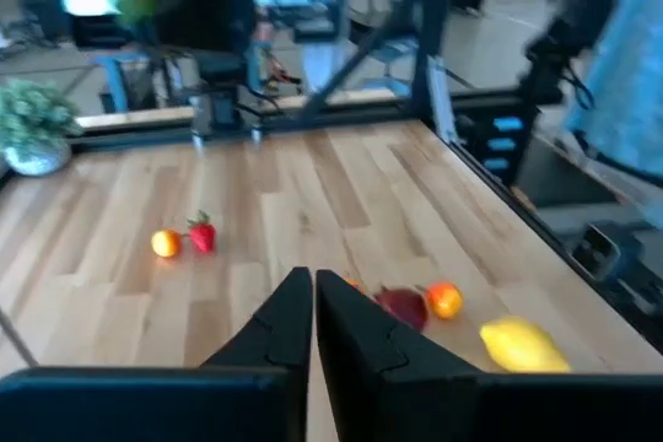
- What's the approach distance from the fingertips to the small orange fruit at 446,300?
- ~220 mm
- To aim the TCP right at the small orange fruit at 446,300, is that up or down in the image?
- down
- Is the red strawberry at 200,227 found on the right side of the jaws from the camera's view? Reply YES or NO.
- NO
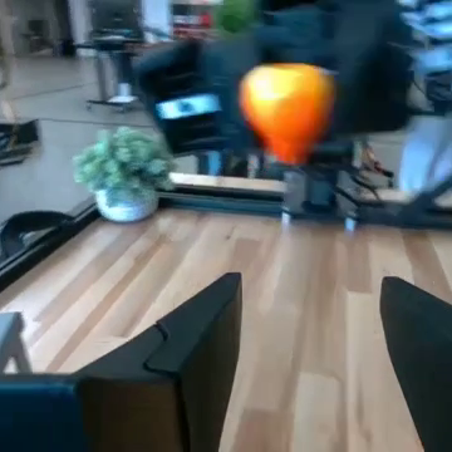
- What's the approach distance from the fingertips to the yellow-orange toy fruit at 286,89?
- ~43 mm
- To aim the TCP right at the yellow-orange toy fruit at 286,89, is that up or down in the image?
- up
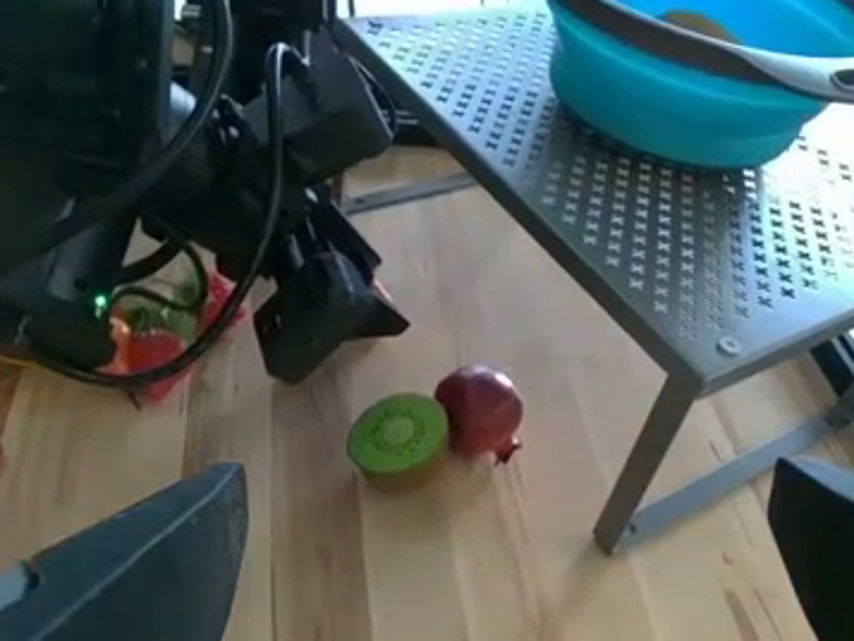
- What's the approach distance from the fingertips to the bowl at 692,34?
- ~249 mm
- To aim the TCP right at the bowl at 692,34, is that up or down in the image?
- up
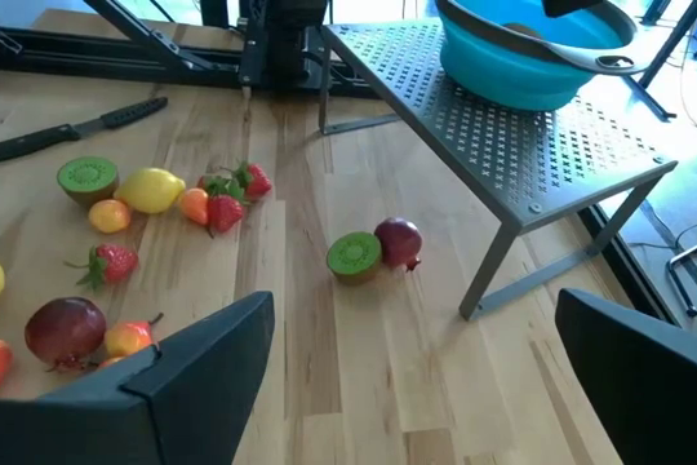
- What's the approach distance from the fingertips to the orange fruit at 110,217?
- ~256 mm
